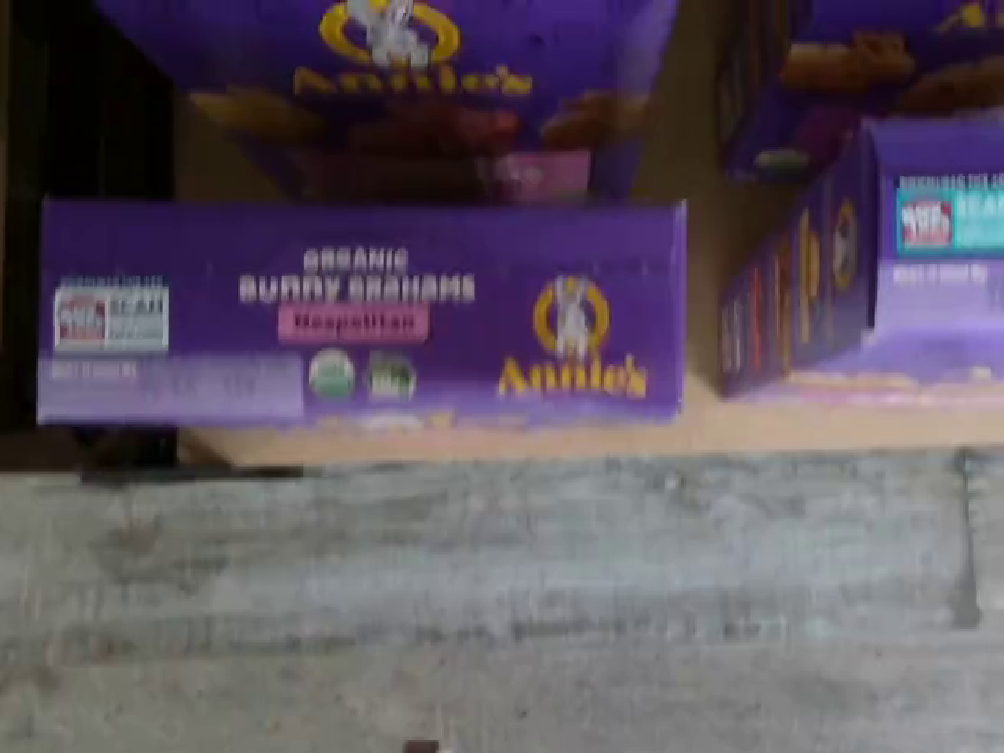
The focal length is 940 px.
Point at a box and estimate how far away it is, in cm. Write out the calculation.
Position in the image: (210, 314)
Endpoints: (40, 312), (682, 319)
Span in the image = sqrt((682 - 40)^2 + (319 - 312)^2) = 642 px
True span: about 13.5 cm
Depth = focal length * true span / span in the image = 940 * 13.5 / 642 = 19.8 cm
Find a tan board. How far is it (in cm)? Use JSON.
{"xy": [730, 215], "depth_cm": 39.9}
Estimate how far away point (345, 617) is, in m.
0.466
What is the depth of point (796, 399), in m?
0.355
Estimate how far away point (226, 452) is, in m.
0.403
